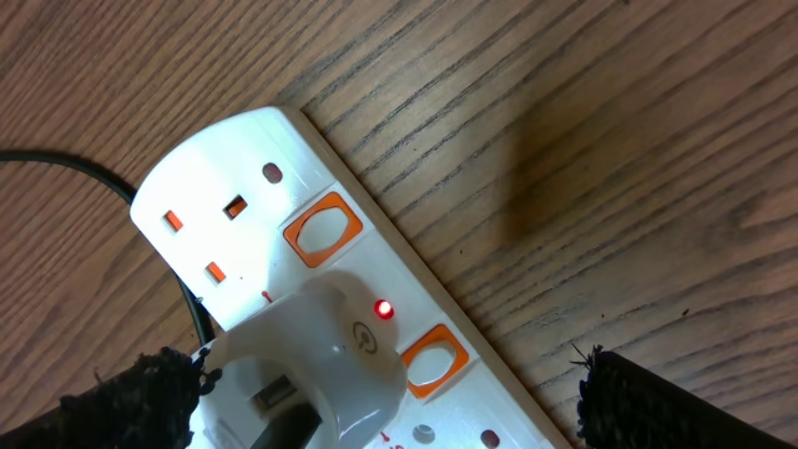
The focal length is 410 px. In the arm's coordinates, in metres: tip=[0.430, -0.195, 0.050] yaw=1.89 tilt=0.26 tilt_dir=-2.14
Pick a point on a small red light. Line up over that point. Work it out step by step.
Small red light: pixel (383, 309)
Going straight down, the gripper lands at: (413, 310)
Offset right in the image ≈ -0.009 m
Offset up in the image ≈ 0.000 m
Image right, in the arm's axes = (cos(yaw), sin(yaw)) = (cos(1.89), sin(1.89)) = (-0.314, 0.949)
Image up, in the arm's axes = (-sin(yaw), cos(yaw)) = (-0.949, -0.314)
Move = offset right × image right + offset up × image up = -0.009 × (-0.314, 0.949) + 0.000 × (-0.949, -0.314) = (0.003, -0.009) m
Target = tip + move = (0.430, -0.195) + (0.003, -0.009) = (0.433, -0.204) m
Distance to move = √(0.003² + (-0.009)²) = 0.009 m
Lined up to begin with (within 0.02 m)? 0.009 < 0.02, so yes
